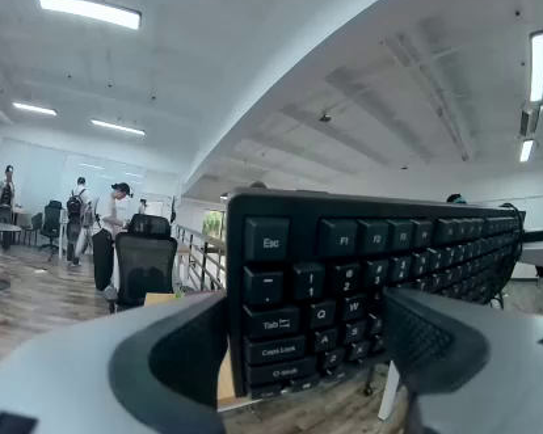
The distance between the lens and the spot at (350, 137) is 4.49 metres.
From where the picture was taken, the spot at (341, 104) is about 3.01 metres away.
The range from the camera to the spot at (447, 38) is 1.14 metres.
